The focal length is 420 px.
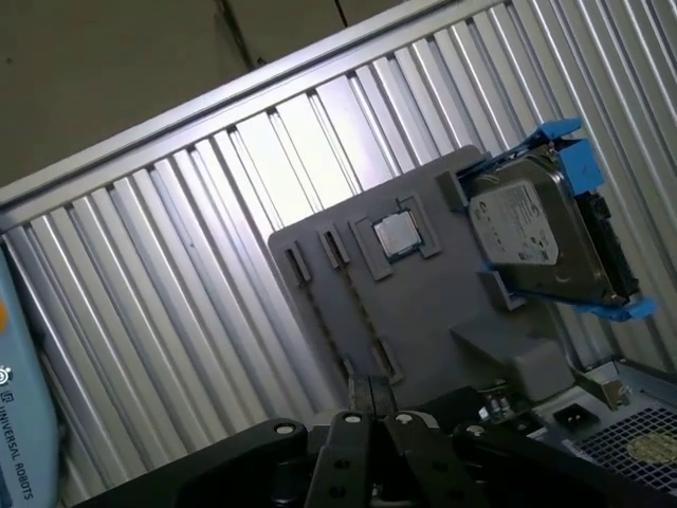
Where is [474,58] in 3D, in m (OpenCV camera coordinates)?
(0.123, -0.182, 0.377)

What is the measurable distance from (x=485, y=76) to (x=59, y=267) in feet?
1.374

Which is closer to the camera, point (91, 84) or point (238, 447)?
point (238, 447)

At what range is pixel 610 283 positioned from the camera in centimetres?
23.3

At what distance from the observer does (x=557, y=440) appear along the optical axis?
31.1cm

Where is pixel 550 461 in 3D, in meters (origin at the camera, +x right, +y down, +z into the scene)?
(0.045, 0.043, 0.088)

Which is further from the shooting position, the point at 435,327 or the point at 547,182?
the point at 435,327

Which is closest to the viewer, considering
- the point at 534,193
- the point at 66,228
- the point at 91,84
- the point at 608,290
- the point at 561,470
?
the point at 561,470

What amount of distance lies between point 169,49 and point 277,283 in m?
0.979

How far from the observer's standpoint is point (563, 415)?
35.8 cm

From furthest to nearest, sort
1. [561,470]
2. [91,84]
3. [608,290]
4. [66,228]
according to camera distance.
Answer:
[91,84] → [66,228] → [608,290] → [561,470]

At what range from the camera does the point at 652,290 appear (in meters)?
0.390

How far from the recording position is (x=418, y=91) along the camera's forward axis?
375 millimetres

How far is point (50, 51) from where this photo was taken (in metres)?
1.069

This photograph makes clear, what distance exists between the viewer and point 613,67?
0.382 meters

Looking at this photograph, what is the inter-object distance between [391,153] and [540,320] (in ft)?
0.665

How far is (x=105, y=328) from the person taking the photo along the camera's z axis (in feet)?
1.219

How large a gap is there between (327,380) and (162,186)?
228 mm

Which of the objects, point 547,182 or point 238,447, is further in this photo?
point 547,182

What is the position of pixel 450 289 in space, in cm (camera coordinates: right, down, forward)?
(9.9, 2.7, 37.3)

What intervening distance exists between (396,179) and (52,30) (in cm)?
117.6

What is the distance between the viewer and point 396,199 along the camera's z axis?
14.37 inches

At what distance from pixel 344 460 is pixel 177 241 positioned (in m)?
0.325
